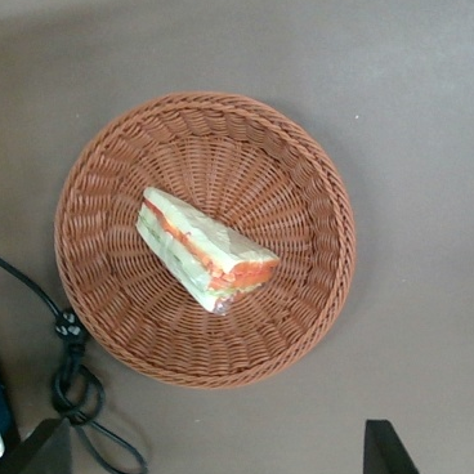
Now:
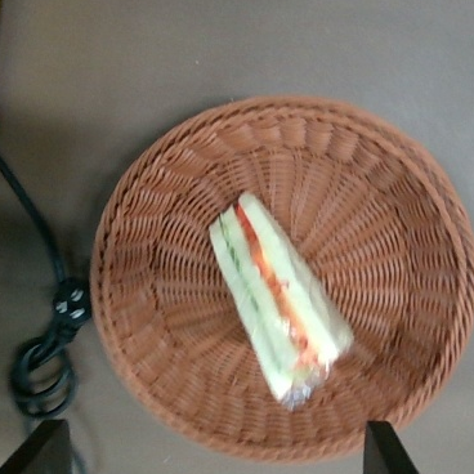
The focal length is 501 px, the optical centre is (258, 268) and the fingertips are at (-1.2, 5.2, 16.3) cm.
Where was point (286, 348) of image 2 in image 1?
[201, 274]
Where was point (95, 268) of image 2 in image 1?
[67, 288]
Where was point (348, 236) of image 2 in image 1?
[236, 185]
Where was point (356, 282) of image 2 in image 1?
[259, 217]
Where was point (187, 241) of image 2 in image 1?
[127, 243]
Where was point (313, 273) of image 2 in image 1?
[223, 223]
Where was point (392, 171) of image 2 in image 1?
[238, 124]
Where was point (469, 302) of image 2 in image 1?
[338, 190]
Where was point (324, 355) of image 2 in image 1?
[226, 266]
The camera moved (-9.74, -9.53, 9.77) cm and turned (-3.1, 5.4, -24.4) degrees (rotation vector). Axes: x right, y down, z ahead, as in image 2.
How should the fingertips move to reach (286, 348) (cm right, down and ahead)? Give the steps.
In image 1: (201, 274)
Lens distortion: small
Corrected for the turn = (201, 274) rotated by (3.1, -5.4, 24.4) degrees = (162, 213)
Disparity in y = 213 - 348 = -135 px
Pixels from centre = 213 - 268 = -55 px
Depth = (focal length · move down - pixels from centre · move ahead) / disparity = (501 · (-9.53) - (-55) · 9.77) / (-135) = (-4774.53 - (-537.35)) / (-135) = -4237.18 / (-135) = 31.4 cm
Right of the camera = (x - centre x) · depth / focal length = (286 - 258) · 31.4 / 501 = 1.8 cm
Down from the camera = (y - centre y) · depth / focal length = (348 - 268) · 31.4 / 501 = 5.0 cm
From the fingertips = (right, down, depth) - fingertips = (1.8, 5.0, 31.4) - (-1.2, 5.2, 16.3) = (3.0, -0.2, 15.1) cm
Between the fingers? no
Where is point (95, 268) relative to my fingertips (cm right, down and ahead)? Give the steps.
In image 1: (67, 288)
Lens distortion: small
Corrected for the turn = (67, 288) rotated by (3.1, -5.4, 24.4) degrees = (26, 167)
Disparity in y = 167 - 268 = -101 px
Pixels from centre = 167 - 268 = -101 px
Depth = (focal length · move down - pixels from centre · move ahead) / disparity = (501 · (-9.53) - (-101) · 9.77) / (-101) = (-4774.53 - (-986.77)) / (-101) = -3787.76 / (-101) = 37.5 cm
Right of the camera = (x - centre x) · depth / focal length = (95 - 258) · 37.5 / 501 = -12.2 cm
Down from the camera = (y - centre y) · depth / focal length = (268 - 268) · 37.5 / 501 = 0.0 cm
From the fingertips = (right, down, depth) - fingertips = (-12.2, 0.0, 37.5) - (-1.2, 5.2, 16.3) = (-11.0, -5.2, 21.2) cm
Between the fingers? no
